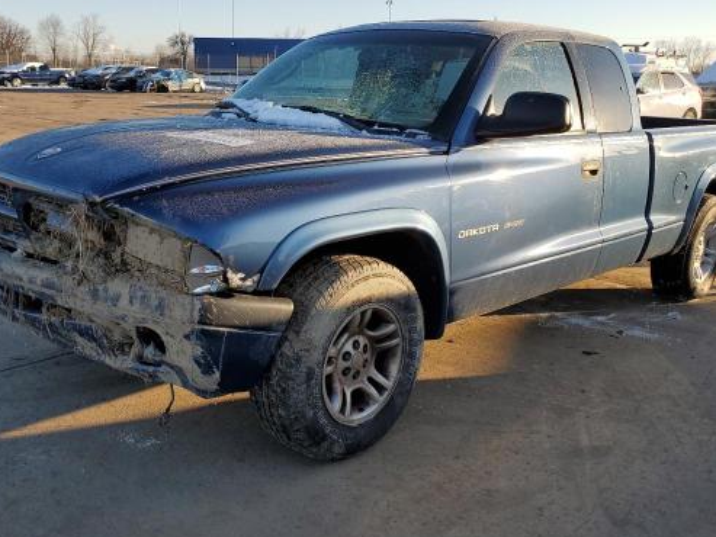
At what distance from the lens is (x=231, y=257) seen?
2598mm

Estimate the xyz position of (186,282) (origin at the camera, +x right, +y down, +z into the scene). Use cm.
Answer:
(-57, 5, 262)

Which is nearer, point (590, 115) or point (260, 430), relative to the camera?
point (260, 430)

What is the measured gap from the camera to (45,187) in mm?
2840

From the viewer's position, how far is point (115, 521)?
2674 mm

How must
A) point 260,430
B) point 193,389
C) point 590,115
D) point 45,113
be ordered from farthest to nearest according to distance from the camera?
point 45,113 > point 590,115 > point 260,430 > point 193,389

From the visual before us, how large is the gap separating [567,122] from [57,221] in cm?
220

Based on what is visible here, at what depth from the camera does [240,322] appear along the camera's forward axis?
2645 mm

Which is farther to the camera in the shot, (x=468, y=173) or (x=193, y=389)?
(x=468, y=173)

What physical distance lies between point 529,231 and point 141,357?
201 cm

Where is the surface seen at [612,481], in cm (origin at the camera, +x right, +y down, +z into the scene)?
(101, 84, 313)

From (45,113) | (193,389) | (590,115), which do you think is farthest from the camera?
(45,113)

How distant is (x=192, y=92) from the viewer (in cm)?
4238

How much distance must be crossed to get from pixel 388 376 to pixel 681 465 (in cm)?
127

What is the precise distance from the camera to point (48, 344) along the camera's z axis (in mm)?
4220

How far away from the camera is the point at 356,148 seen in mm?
3263

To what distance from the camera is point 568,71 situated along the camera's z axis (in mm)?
4369

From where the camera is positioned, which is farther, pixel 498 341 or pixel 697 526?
pixel 498 341

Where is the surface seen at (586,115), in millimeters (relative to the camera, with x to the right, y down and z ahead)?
(1258, -846, 4376)

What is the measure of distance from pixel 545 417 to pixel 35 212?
2.42 m

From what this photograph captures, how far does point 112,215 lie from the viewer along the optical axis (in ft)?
8.85

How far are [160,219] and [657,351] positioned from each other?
3291 mm

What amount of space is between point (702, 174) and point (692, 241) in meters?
0.48
